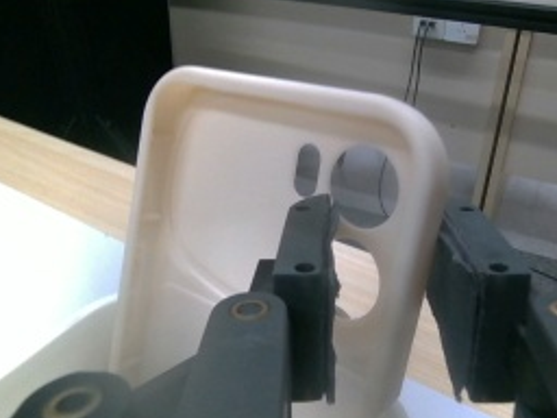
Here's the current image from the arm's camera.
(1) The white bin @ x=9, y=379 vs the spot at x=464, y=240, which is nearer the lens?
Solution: the spot at x=464, y=240
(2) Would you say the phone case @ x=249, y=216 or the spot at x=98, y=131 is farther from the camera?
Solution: the spot at x=98, y=131
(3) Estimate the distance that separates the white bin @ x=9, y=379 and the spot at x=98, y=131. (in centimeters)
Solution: 158.6 centimeters
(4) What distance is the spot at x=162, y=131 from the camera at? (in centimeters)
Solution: 10.9 centimeters
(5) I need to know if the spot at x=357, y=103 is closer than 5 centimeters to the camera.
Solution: nope
